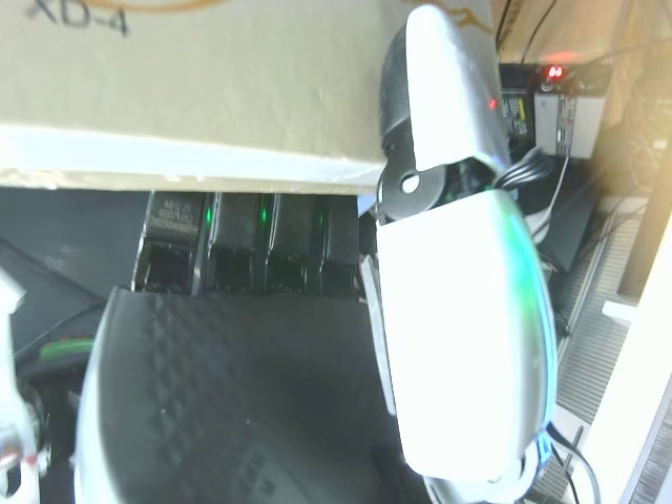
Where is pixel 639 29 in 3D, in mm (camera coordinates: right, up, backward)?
(449, 380, -505)

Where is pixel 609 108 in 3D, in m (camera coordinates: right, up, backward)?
(0.398, 0.257, -0.512)

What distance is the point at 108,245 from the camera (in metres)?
0.57

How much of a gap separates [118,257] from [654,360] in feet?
2.77

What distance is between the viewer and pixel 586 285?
2021 mm

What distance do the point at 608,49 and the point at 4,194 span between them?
857 millimetres

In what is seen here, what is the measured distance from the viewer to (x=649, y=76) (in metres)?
0.98

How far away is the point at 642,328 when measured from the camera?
1.704ft

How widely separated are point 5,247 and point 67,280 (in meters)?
0.09

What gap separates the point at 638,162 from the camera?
147.4cm

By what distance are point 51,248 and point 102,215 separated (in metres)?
0.09

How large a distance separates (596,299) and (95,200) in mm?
2333

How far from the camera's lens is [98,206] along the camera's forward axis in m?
0.55

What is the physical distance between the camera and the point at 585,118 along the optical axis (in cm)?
52.0

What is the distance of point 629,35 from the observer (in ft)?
1.54

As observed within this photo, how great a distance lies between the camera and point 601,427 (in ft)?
1.69

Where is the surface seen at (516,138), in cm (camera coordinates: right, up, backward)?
(31.5, 26.1, -64.4)

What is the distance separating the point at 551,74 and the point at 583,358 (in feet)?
6.33
